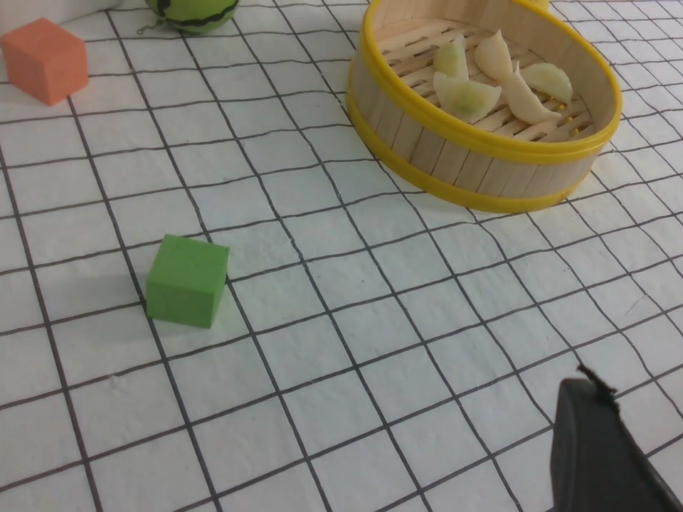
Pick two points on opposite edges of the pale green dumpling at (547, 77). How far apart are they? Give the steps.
True span ~ 4.4 cm
Edges: (525, 68), (572, 89)
Apparent span = sqrt((572 - 525)**2 + (89 - 68)**2) = 51 px
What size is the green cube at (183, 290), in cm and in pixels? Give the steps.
True span ~ 4.7 cm
Edges: (177, 322), (194, 240)
Apparent span = sqrt((194 - 177)**2 + (322 - 240)**2) = 84 px
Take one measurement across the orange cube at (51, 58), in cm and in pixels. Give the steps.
True span ~ 5.3 cm
Edges: (9, 78), (84, 44)
Apparent span = sqrt((84 - 9)**2 + (78 - 44)**2) = 82 px
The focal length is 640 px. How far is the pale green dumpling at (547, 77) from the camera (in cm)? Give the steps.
Depth = focal length * true span / apparent span = 640 * 4.4 / 51 = 55.2 cm
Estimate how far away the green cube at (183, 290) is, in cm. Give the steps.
Depth = focal length * true span / apparent span = 640 * 4.7 / 84 = 35.8 cm
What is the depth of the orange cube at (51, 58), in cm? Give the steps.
Depth = focal length * true span / apparent span = 640 * 5.3 / 82 = 41.4 cm
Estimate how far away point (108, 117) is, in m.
0.447
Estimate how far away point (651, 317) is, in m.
0.497
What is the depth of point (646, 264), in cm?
53.8
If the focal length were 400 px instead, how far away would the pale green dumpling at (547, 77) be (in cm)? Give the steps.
Depth = focal length * true span / apparent span = 400 * 4.4 / 51 = 34.5 cm
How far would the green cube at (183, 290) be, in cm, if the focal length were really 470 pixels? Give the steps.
Depth = focal length * true span / apparent span = 470 * 4.7 / 84 = 26.3 cm
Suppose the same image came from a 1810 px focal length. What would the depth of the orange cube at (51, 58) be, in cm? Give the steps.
Depth = focal length * true span / apparent span = 1810 * 5.3 / 82 = 117.0 cm
